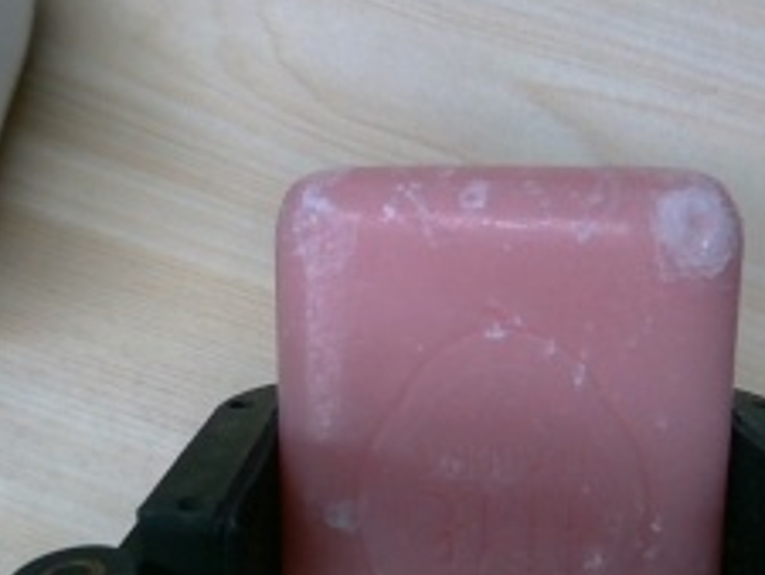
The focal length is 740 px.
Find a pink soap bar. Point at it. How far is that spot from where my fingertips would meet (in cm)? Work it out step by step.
Where the fingertips would meet: pixel (488, 447), depth ≈ 11.2 cm
Pink soap bar: pixel (508, 297), depth ≈ 7.4 cm
Ahead = object depth − fingertip depth = 7.4 − 11.2 = -3.8 cm
Right of the fingertips ≈ -0.1 cm
Down from the fingertips ≈ -1.8 cm
Total distance = √(ahead² + right² + down²) = √((-3.8)² + (-0.1)² + (-1.8)²) = 4.2 cm
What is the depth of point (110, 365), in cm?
20.0
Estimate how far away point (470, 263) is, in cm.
7.4
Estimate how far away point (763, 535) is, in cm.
7.9
